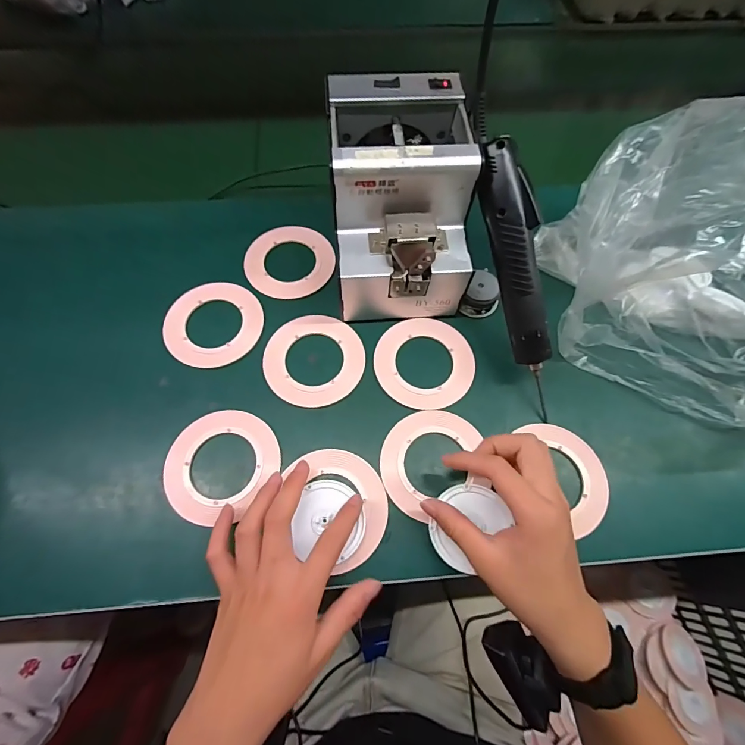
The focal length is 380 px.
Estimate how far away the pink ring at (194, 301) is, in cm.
40.9
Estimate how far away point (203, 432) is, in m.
0.347
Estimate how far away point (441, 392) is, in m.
0.390
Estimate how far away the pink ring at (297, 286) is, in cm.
44.4
